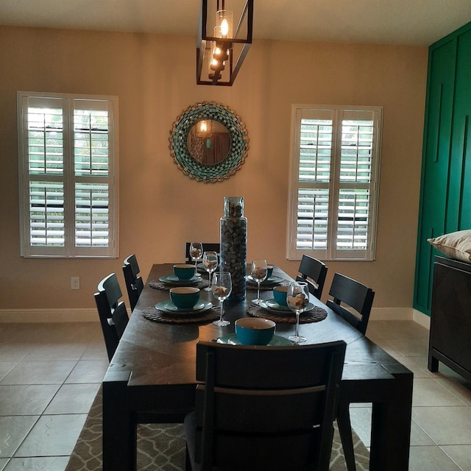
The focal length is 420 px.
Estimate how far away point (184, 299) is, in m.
1.70
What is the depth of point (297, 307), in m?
1.41
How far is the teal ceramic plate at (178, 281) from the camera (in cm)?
226.6
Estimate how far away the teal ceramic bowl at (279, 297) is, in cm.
176.8
